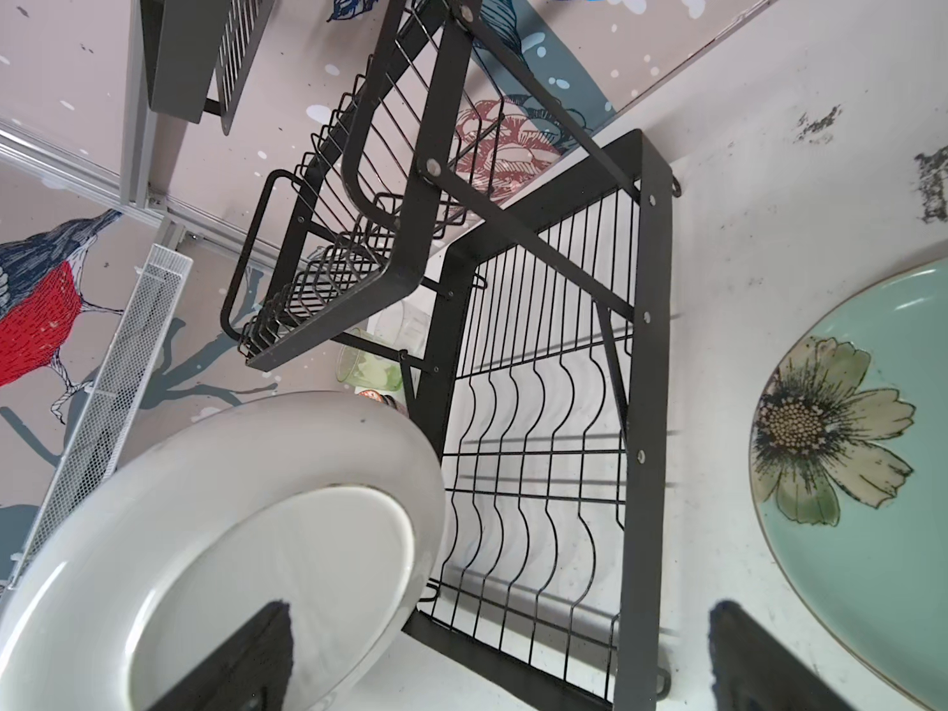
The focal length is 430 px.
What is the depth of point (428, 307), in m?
0.606
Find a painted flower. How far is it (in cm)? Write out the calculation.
Location: (819, 424)
Endpoints: (827, 524), (838, 342)
Span in pixels = sqrt((838 - 827)^2 + (524 - 342)^2) = 182 px
Real span ≈ 9.5 cm
Distance = focal length * real span / span in pixels = 430 * 9.5 / 182 = 22.4 cm
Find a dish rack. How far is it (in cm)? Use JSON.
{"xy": [538, 405], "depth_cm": 43.0}
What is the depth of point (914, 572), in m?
0.206
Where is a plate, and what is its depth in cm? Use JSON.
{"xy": [934, 434], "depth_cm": 21.2}
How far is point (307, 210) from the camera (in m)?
0.427
